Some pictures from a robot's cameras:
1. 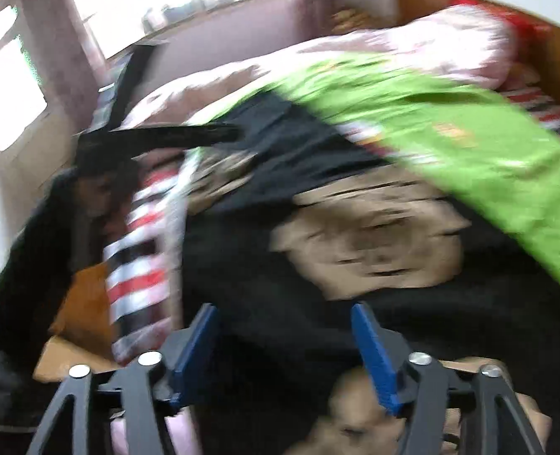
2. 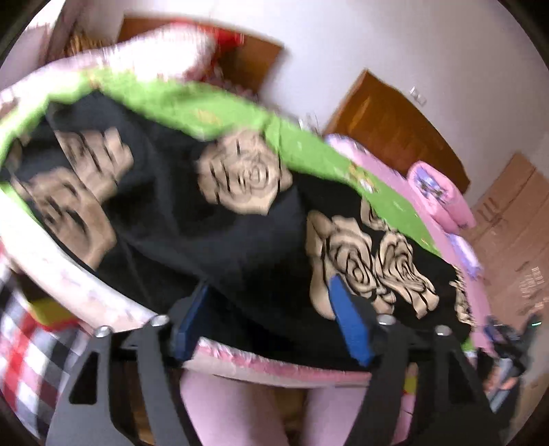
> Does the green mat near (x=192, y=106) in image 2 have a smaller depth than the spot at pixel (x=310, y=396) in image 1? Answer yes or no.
No.
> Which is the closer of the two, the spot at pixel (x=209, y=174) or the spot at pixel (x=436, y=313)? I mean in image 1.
The spot at pixel (x=436, y=313).
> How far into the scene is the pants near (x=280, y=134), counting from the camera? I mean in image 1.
Roughly 276mm.
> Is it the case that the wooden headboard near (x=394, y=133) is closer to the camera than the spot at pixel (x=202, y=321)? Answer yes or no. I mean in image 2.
No.
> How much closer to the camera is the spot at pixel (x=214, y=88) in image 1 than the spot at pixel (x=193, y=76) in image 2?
153mm.
